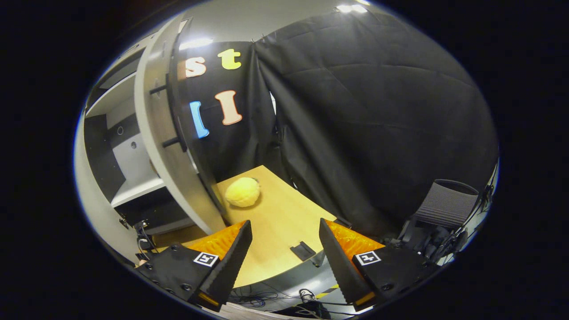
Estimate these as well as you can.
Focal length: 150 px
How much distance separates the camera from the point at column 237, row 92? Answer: Roughly 0.968 meters
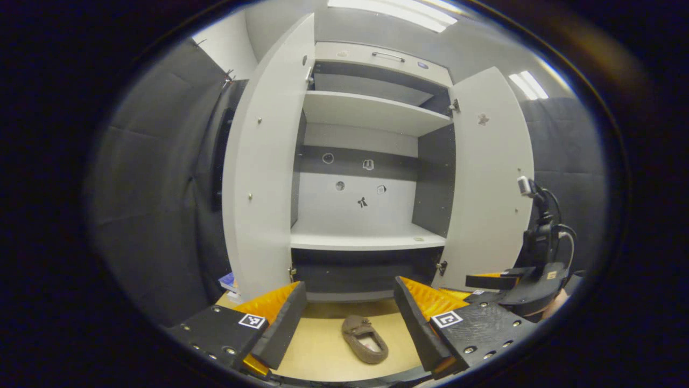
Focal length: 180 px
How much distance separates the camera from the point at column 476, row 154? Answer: Roughly 0.373 meters
